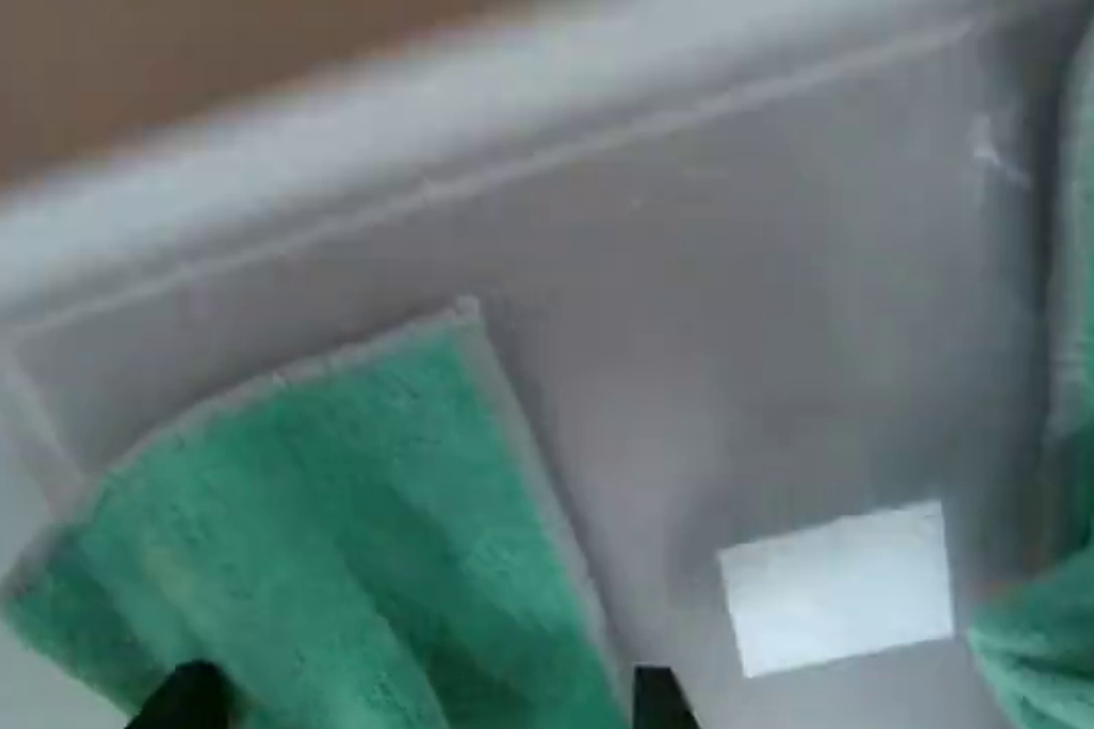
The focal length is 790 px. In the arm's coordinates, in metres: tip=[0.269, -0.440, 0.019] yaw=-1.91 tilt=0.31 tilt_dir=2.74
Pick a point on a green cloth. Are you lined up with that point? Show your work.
Green cloth: pixel (343, 534)
Where the gripper would land: (430, 684)
Error right in the picture ≈ -0.015 m
Error up in the picture ≈ 0.034 m
Picture right, in the arm's axes = (cos(yaw), sin(yaw)) = (cos(-1.91), sin(-1.91)) = (-0.333, -0.943)
Picture up, in the arm's axes = (-sin(yaw), cos(yaw)) = (0.943, -0.333)
Move = error right × picture right + error up × picture up = -0.015 × (-0.333, -0.943) + 0.034 × (0.943, -0.333) = (0.037, 0.003) m
New position = tip + move = (0.269, -0.440) + (0.037, 0.003) = (0.306, -0.437) m
Length of the move = √(0.037² + 0.003²) = 0.037 m
Lined up (within 0.02 m)? 0.037 ≥ 0.02, so no
